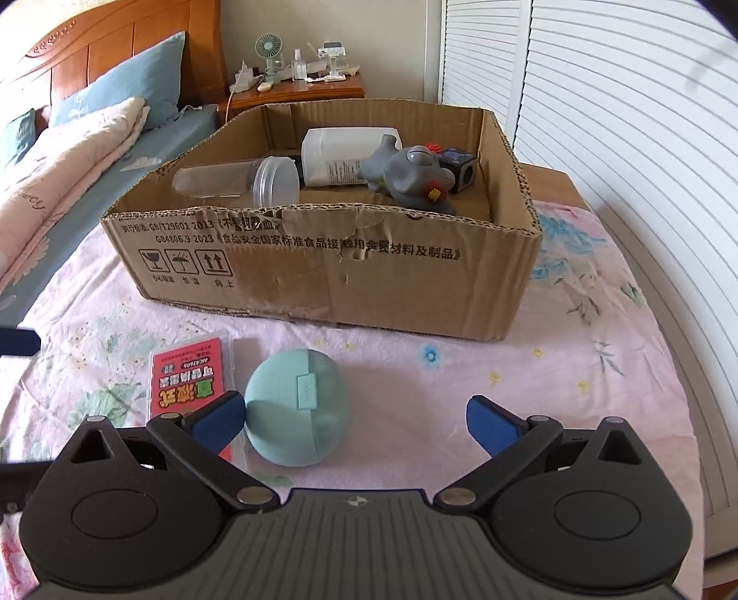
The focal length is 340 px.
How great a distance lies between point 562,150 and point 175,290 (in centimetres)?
58.8

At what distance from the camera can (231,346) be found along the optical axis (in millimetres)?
194

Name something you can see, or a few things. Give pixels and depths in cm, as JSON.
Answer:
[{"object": "grey rubber toy animal", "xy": [408, 177], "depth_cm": 20.1}, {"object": "white plastic bottle", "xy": [340, 154], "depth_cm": 26.0}, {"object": "pink floral cloth", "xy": [576, 392], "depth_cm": 15.9}, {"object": "blue pillow", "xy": [120, 78], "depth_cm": 76.4}, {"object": "mint-green egg-shaped case", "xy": [297, 406], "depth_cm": 14.4}, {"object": "wide lid", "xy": [283, 183], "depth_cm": 21.4}]

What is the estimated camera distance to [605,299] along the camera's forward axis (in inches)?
7.75

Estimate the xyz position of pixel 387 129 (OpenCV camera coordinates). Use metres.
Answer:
(0.028, -0.169, 0.278)

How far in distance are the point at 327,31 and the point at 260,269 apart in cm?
137.2

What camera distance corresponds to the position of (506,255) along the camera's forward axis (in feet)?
0.448

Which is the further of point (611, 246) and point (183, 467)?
point (611, 246)

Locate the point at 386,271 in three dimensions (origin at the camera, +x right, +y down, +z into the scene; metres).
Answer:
(0.014, -0.021, 0.159)

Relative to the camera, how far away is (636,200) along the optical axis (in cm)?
30.7

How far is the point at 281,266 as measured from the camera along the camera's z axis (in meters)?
0.170

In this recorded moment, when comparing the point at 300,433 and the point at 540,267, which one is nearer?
the point at 300,433

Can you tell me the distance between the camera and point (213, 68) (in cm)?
92.5

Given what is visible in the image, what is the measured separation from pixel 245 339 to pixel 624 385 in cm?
23.0

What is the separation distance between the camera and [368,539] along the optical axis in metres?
0.044

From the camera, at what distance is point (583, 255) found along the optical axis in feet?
0.760

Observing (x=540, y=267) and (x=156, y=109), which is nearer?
(x=540, y=267)

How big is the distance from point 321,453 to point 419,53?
4.920 feet
